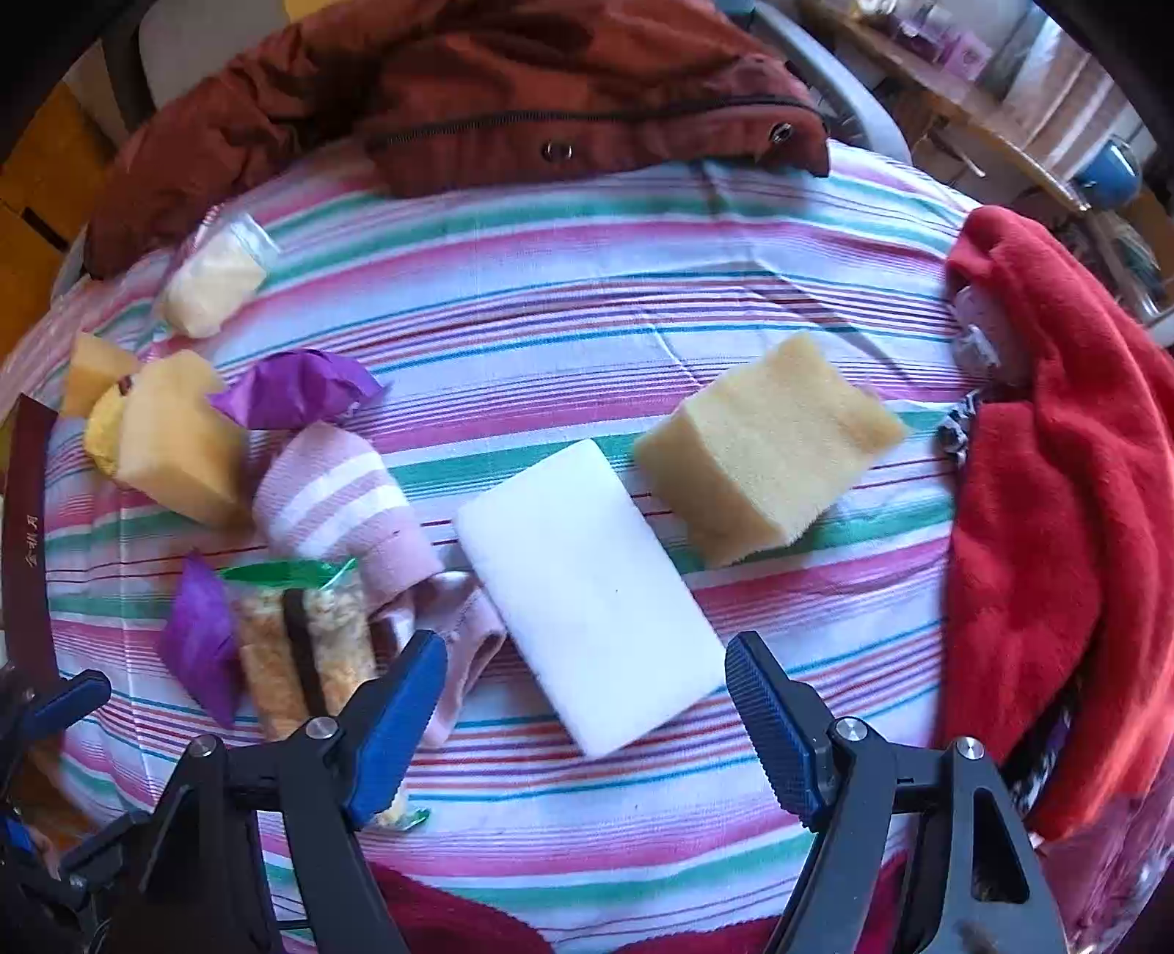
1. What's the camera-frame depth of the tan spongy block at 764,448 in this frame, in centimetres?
13.5 cm
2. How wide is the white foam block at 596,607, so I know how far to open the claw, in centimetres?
5.7 cm
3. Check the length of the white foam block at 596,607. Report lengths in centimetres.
9.6 cm
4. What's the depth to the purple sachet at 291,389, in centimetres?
13.0 cm
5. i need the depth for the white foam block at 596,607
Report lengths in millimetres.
142 mm
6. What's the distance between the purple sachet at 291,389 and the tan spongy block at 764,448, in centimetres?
16.2 cm
